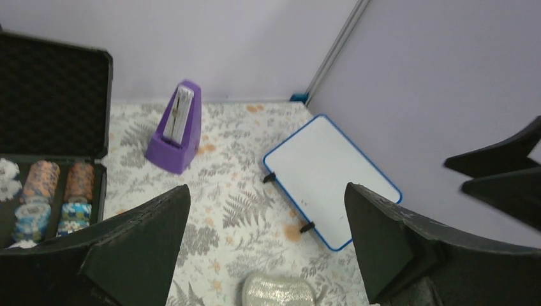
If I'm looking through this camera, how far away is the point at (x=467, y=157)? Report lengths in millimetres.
It's 359 mm away.
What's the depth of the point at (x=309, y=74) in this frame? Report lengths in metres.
Estimated at 1.031 m.
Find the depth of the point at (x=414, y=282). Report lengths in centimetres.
I'd estimate 8.0 cm.
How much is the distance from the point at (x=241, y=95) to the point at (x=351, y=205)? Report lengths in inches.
Somewhere around 33.1 in.
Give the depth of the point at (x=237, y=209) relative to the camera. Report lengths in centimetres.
It's 62.5 cm away.
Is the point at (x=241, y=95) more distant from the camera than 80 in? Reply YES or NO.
NO
